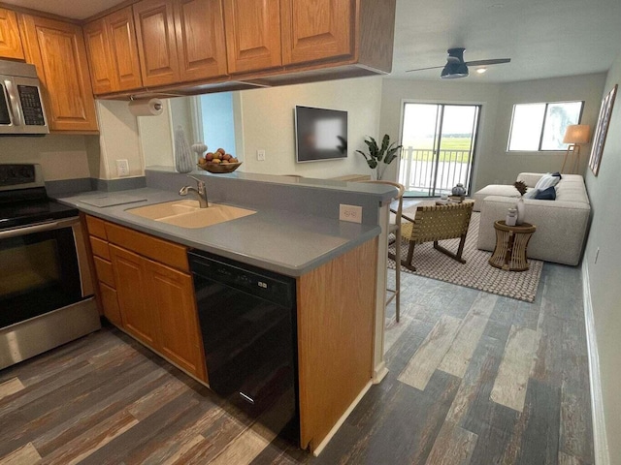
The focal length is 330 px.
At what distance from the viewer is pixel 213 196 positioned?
2.35m

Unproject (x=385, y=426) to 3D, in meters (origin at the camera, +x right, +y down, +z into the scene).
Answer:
(0.36, 0.93, 1.60)

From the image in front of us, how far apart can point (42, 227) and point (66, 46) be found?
1279 mm

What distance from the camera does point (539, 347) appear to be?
2188 mm

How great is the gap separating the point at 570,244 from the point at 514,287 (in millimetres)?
1029

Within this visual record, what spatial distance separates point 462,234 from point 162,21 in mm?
3225

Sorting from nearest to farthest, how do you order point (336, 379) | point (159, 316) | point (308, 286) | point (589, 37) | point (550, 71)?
point (308, 286) → point (336, 379) → point (159, 316) → point (589, 37) → point (550, 71)

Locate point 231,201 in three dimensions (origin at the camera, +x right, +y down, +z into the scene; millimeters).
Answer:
(-526, -203, 2225)

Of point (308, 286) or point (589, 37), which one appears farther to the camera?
point (589, 37)

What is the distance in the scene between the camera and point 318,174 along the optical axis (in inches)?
212

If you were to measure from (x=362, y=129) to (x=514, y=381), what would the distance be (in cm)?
530

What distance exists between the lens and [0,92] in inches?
76.3

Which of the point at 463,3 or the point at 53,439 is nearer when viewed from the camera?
the point at 53,439

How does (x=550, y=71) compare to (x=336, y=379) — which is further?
(x=550, y=71)

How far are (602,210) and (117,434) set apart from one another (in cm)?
385

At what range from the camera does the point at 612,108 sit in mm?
3990

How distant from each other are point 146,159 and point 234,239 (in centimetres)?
183

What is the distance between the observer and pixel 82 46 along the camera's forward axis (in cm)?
234

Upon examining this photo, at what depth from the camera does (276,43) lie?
4.73 ft

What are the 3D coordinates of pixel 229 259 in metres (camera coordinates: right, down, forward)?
(-0.33, 0.11, 1.36)

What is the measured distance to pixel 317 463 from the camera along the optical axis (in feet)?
4.66

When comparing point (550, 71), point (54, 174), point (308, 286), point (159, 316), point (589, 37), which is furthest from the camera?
point (550, 71)

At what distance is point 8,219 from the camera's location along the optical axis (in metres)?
1.82
